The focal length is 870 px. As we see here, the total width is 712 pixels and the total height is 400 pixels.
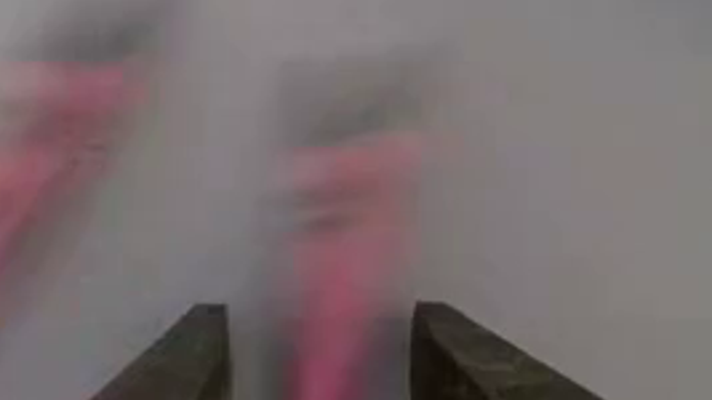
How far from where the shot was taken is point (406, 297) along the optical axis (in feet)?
0.380

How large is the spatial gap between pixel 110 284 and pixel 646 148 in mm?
74

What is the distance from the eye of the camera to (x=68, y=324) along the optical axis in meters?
0.108

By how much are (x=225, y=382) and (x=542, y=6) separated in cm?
7.0

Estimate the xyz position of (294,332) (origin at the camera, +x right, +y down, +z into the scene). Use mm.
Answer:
(-8, 17, 113)

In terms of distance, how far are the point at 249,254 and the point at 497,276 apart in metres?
0.033

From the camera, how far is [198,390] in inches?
3.01

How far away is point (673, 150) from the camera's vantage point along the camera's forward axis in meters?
0.124

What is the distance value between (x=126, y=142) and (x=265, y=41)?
23mm

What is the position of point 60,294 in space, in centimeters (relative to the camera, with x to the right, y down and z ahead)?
(-3.8, 1.2, 10.8)

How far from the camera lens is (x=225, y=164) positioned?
0.373 ft

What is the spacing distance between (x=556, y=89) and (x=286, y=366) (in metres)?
0.052

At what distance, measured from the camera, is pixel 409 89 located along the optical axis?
0.391 feet

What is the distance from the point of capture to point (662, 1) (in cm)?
12.7

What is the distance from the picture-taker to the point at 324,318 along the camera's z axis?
0.373 feet

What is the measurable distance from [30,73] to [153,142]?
0.019 metres

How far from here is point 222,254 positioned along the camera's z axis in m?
0.112

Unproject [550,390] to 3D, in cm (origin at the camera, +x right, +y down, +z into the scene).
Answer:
(1.7, 1.7, 8.1)
